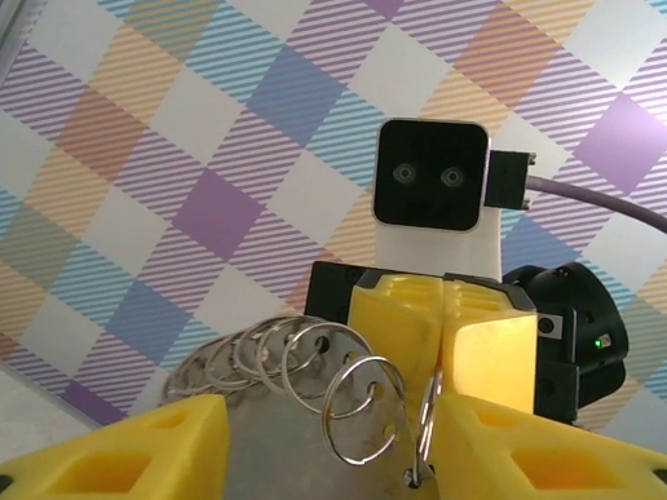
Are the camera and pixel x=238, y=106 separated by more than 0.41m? yes
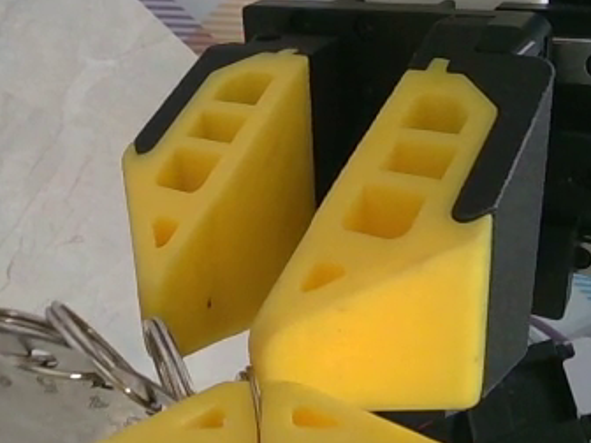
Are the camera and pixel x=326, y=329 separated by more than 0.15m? no
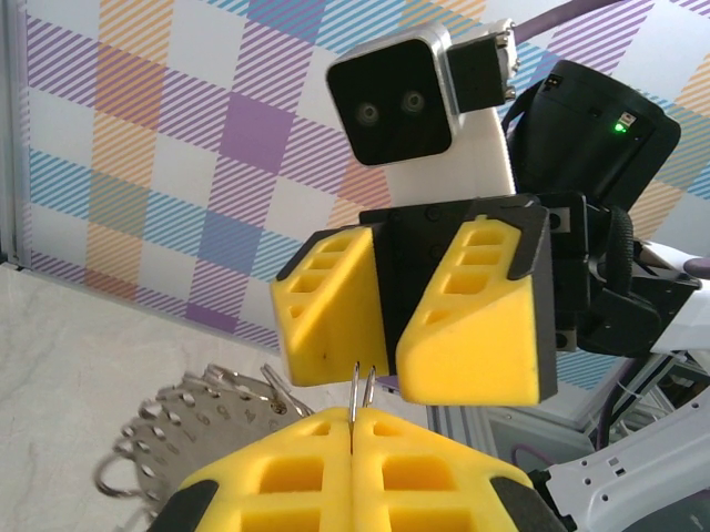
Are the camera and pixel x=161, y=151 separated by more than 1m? no
